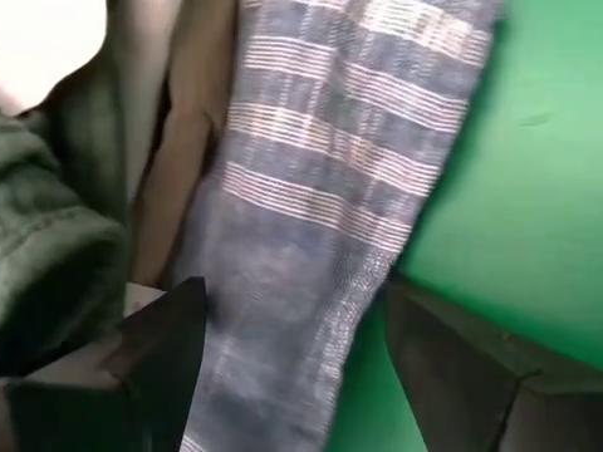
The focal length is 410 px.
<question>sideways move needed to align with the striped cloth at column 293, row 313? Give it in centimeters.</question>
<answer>About 0.2 cm to the left, I think.</answer>
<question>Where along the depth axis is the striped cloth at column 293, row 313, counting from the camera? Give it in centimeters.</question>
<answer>The striped cloth at column 293, row 313 sits about 10.5 cm away.</answer>
